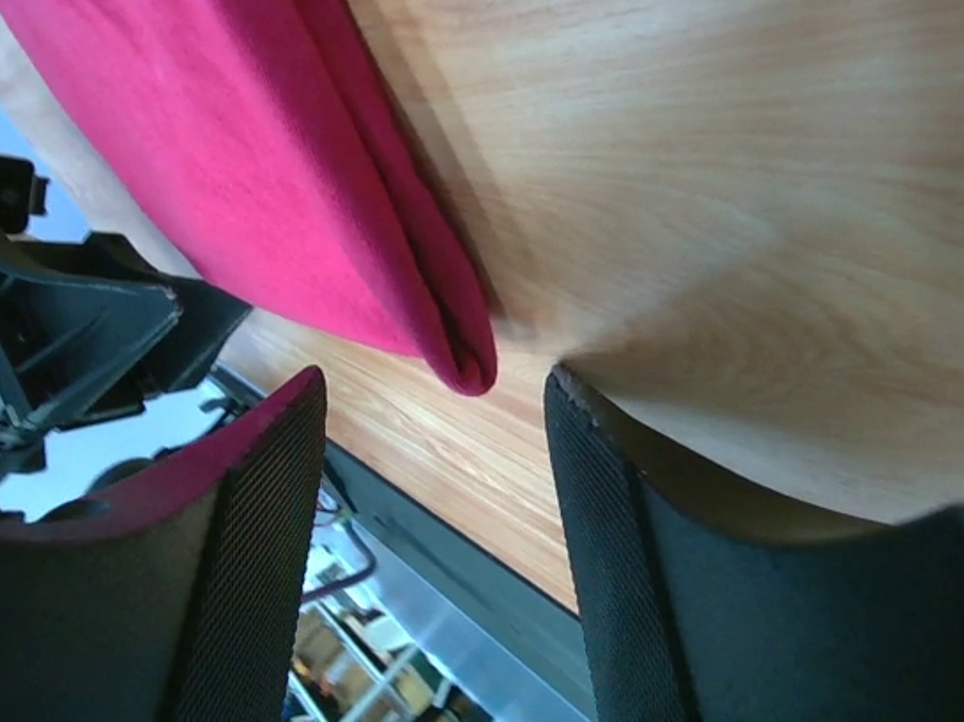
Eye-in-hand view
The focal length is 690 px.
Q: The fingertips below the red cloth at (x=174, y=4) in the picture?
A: Yes.
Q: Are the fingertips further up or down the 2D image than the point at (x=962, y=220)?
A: The fingertips are further down in the 2D image.
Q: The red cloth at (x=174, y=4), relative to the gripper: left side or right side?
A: Looks like left.
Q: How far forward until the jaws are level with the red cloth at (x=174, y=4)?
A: 44 mm along the approach axis.
